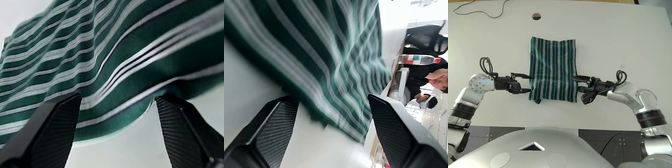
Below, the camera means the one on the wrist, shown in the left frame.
Of the point at [173, 153] and the striped hem @ [125, 87], the camera is closer to the point at [173, 153].
The picture puts the point at [93, 99] at a depth of 12.1 cm.
The point at [208, 31] has a depth from the camera of 8.5 cm.
The distance separating the point at [208, 31] and the striped hem @ [125, 87] is roughly 6.4 cm.
The distance from the camera to the point at [101, 19] comes out to 14.4 cm.
Of the point at [89, 89] and the point at [52, 72], the camera is closer to the point at [89, 89].
The camera is separated from the point at [167, 42] by 8.8 cm.
